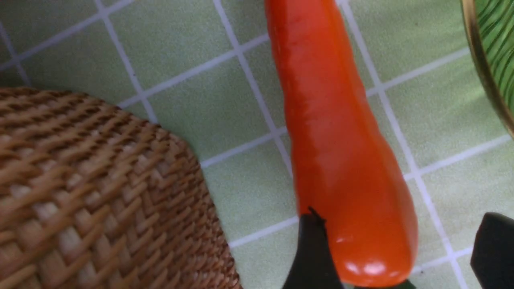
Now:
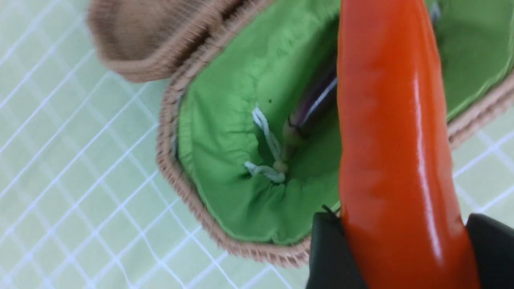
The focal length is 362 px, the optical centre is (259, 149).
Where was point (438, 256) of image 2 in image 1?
moved
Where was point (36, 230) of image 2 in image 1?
out of view
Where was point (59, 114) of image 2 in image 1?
out of view
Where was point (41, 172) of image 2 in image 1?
out of view
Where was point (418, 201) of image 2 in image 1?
moved
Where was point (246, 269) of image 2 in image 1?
out of view
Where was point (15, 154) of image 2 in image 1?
out of view
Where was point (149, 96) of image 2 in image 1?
out of view
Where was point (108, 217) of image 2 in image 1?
out of view
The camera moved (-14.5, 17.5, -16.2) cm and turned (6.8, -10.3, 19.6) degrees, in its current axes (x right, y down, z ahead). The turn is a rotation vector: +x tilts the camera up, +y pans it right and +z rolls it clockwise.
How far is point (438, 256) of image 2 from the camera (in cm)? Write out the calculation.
Match in image 1: it moved, so can't triangulate
Depth ≈ 9.6 cm
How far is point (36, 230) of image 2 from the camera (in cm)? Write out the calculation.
Match in image 1: out of view, so can't triangulate
Depth ≈ 42.3 cm
